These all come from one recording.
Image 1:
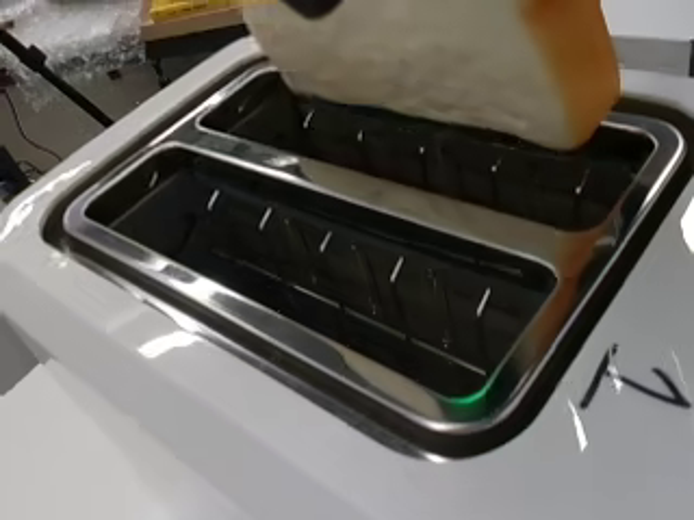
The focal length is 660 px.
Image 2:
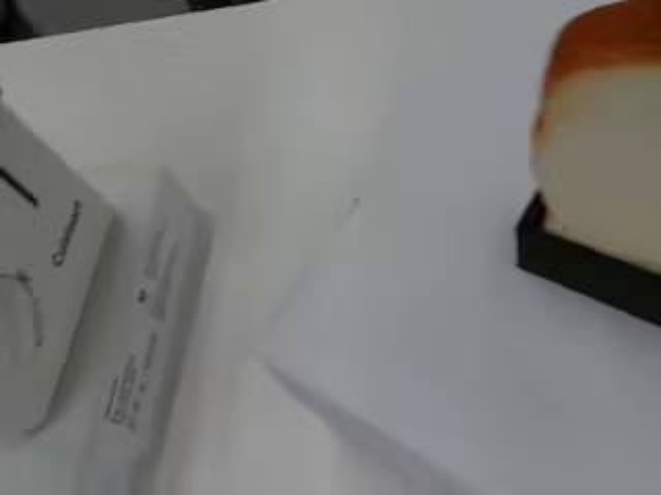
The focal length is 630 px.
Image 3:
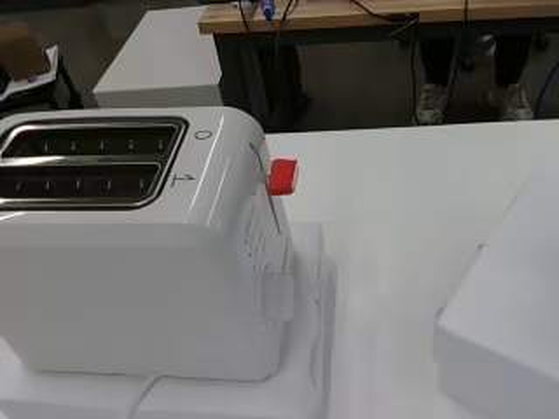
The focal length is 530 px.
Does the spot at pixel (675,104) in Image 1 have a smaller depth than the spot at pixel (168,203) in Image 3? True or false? true
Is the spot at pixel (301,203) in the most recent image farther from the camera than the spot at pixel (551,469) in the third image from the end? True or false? true
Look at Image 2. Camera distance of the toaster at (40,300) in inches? about 12.8 inches
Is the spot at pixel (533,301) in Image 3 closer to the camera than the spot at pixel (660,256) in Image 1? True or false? false
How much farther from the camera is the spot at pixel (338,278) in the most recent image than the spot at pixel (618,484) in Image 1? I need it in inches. 18.4 inches
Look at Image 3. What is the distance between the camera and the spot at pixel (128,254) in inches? about 13.8 inches
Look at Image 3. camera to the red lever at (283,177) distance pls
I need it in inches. about 16.6 inches
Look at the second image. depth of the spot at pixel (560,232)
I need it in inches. about 9.2 inches
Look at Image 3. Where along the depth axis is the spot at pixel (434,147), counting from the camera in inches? about 27.7 inches
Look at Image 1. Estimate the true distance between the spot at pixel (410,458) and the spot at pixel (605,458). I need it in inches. about 1.3 inches
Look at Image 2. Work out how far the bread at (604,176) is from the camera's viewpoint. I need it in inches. about 7.9 inches
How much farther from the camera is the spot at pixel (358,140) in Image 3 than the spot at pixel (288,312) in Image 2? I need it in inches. 18.1 inches
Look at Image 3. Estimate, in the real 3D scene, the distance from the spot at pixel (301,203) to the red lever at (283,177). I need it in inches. about 9.5 inches
